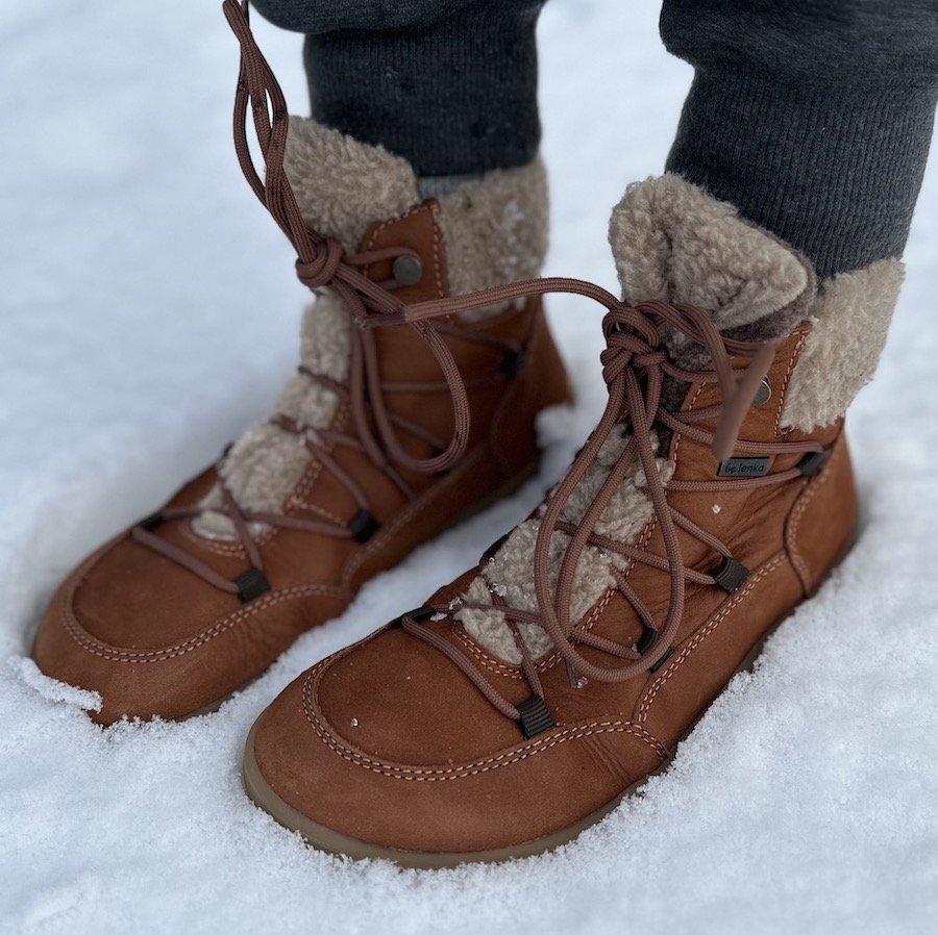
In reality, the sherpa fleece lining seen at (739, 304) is 3 inches wide.
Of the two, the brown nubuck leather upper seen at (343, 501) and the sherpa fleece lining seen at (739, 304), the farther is the brown nubuck leather upper.
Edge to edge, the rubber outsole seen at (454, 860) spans 3 inches.
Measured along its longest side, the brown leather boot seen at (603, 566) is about 10 inches.
